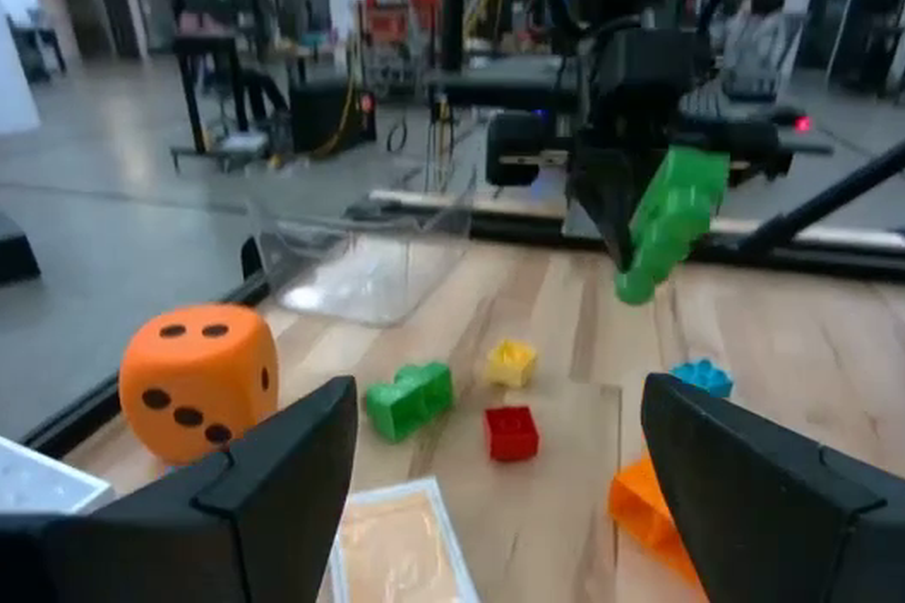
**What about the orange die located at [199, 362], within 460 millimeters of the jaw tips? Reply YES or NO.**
YES.

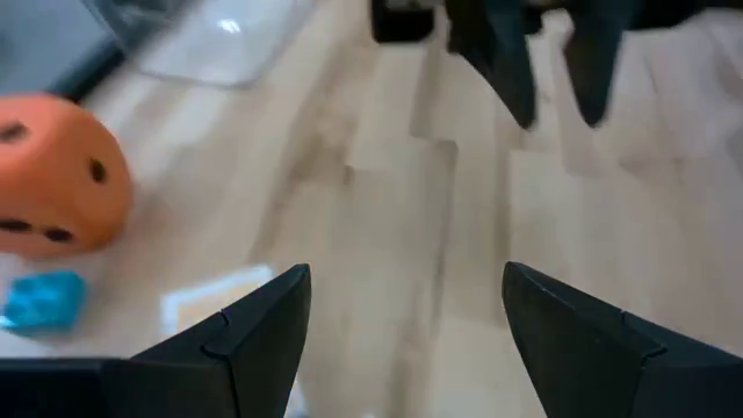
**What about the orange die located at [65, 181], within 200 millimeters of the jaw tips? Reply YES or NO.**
NO.

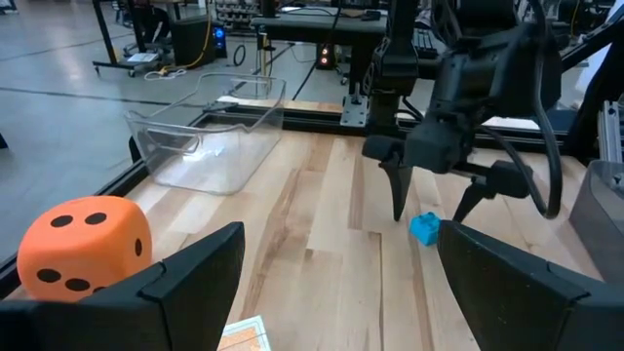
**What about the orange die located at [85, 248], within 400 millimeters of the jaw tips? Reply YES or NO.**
YES.

